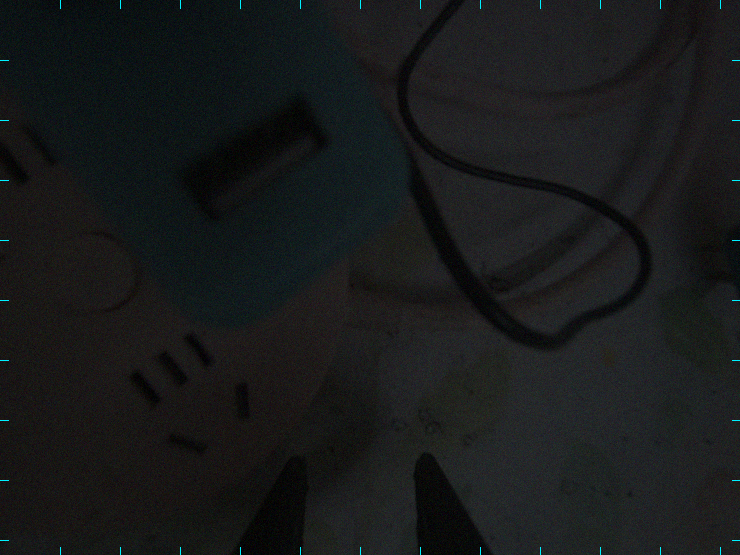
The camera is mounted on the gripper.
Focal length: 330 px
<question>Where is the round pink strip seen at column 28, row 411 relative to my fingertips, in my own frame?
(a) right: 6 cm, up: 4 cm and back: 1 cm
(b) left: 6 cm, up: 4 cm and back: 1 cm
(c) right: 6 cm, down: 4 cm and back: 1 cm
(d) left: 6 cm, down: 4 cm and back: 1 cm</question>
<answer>(b)</answer>
